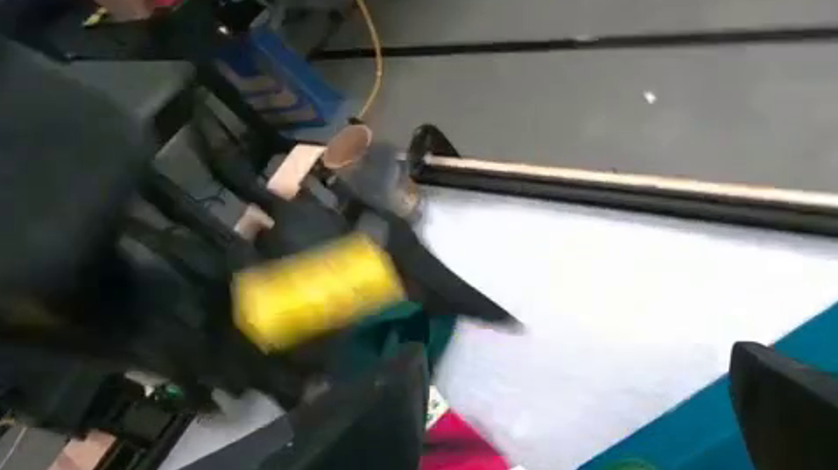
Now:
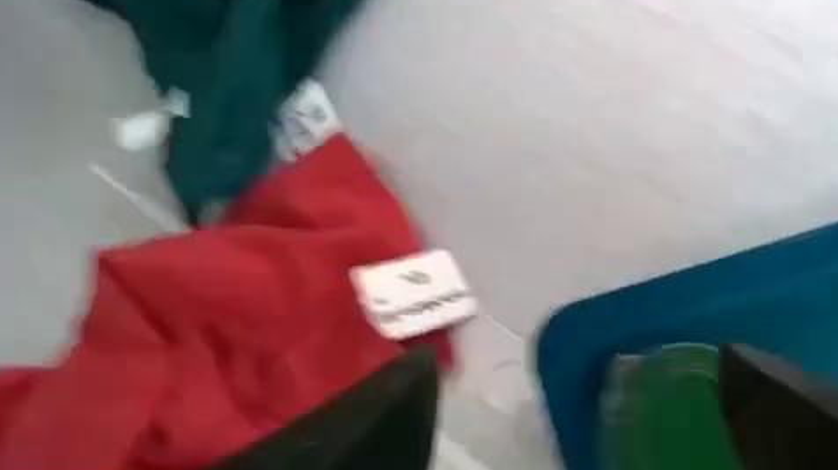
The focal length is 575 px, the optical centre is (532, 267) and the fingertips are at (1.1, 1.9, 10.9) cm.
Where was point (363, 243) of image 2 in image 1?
out of view
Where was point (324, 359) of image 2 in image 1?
out of view
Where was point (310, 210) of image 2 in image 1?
[439, 458]
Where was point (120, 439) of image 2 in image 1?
out of view
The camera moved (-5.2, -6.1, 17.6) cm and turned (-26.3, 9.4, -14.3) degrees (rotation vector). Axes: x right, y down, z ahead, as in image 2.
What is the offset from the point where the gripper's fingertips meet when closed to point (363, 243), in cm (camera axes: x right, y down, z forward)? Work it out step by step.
In image 1: out of view, so can't triangulate
Estimated depth ~ 25.9 cm
Right of the camera = (x - centre x) * depth / focal length = (363 - 532) * 25.9 / 575 = -7.6 cm
Down from the camera = (y - centre y) * depth / focal length = (243 - 267) * 25.9 / 575 = -1.1 cm
From the fingertips = (right, down, depth) - fingertips = (-7.6, -1.1, 25.9) - (1.1, 1.9, 10.9) = (-8.7, -3.0, 15.0) cm
Is that point where the fingertips would close? no
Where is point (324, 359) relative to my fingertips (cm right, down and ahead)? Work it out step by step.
In image 1: out of view, so can't triangulate
Estimated depth ~ 25.3 cm
Right of the camera = (x - centre x) * depth / focal length = (324 - 532) * 25.3 / 575 = -9.2 cm
Down from the camera = (y - centre y) * depth / focal length = (359 - 267) * 25.3 / 575 = 4.0 cm
From the fingertips = (right, down, depth) - fingertips = (-9.2, 4.0, 25.3) - (1.1, 1.9, 10.9) = (-10.3, 2.1, 14.4) cm
Is that point where the fingertips would close? no
